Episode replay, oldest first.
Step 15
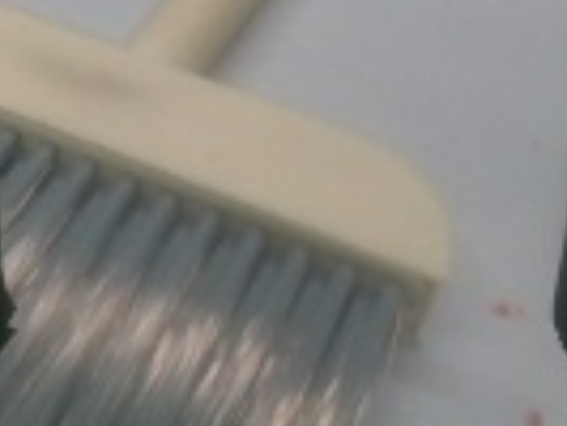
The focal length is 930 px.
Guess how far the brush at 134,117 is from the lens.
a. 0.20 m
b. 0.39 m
a.
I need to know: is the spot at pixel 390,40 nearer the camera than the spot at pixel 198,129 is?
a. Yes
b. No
b.
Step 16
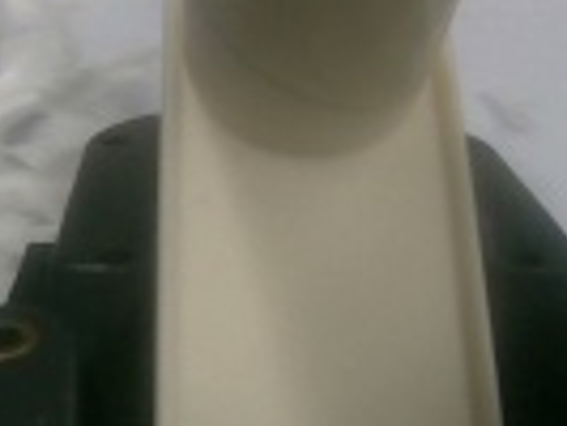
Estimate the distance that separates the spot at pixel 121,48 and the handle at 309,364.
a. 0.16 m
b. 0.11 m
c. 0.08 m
a.
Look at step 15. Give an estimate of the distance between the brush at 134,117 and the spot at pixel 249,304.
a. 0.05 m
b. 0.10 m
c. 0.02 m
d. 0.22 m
a.
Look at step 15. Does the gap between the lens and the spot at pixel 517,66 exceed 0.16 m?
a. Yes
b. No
a.
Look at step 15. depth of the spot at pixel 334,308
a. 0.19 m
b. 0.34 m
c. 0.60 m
a.
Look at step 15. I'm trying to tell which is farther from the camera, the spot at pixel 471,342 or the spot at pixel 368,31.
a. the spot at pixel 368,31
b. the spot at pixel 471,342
a.
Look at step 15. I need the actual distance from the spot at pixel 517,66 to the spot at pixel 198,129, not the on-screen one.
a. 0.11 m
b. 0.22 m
a.
